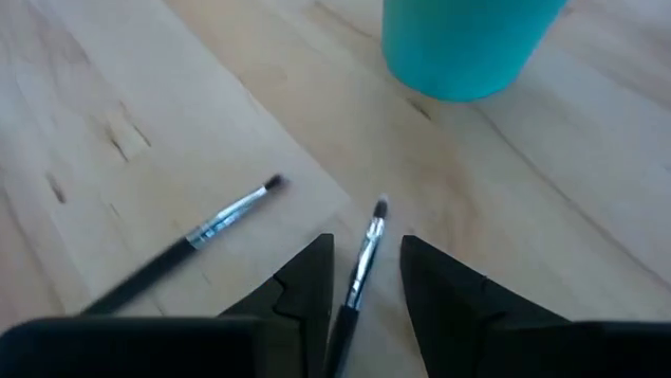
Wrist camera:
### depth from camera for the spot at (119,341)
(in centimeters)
3.6

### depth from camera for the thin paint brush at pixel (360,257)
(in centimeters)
11.3

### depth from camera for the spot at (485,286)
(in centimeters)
7.1

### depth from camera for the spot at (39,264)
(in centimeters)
11.9

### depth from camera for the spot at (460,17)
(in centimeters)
10.2

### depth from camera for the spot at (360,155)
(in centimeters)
12.8

